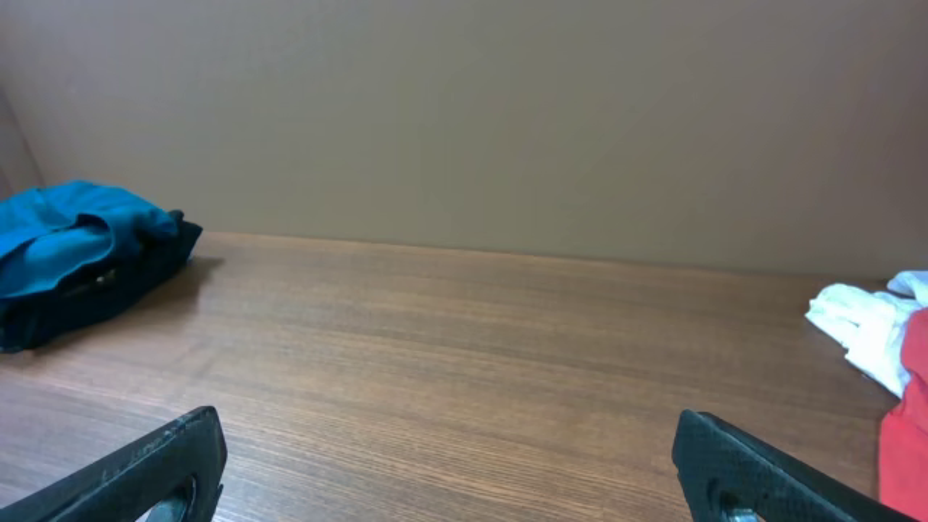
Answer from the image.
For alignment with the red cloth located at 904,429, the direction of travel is right.
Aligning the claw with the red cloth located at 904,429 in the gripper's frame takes 0.31 m to the right and 0.17 m down.
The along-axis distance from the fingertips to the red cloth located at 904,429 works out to 0.18 m.
